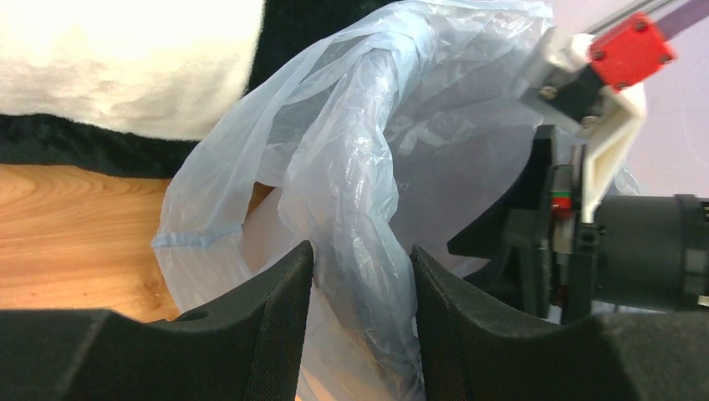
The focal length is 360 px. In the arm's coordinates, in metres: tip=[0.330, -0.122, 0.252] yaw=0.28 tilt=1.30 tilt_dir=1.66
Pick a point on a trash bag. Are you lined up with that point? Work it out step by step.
Trash bag: pixel (390, 194)
Going straight down, the gripper lands at: (214, 299)
Gap right in the image ≈ -0.007 m, after correcting for the viewing angle (in raw pixels, the point is right of the landing spot)
Gap up in the image ≈ 0.013 m
Image right, in the arm's axes = (cos(yaw), sin(yaw)) = (cos(0.28), sin(0.28)) = (0.961, 0.276)
Image up, in the arm's axes = (-sin(yaw), cos(yaw)) = (-0.276, 0.961)
Move = gap right · image right + gap up · image up = -0.007 · (0.961, 0.276) + 0.013 · (-0.276, 0.961) = (-0.010, 0.011) m
Goal = tip + move = (0.330, -0.122) + (-0.010, 0.011) = (0.320, -0.111) m
Distance to move = √((-0.010)² + 0.011²) = 0.015 m
Lined up (within 0.02 m)? 0.015 < 0.02, so yes
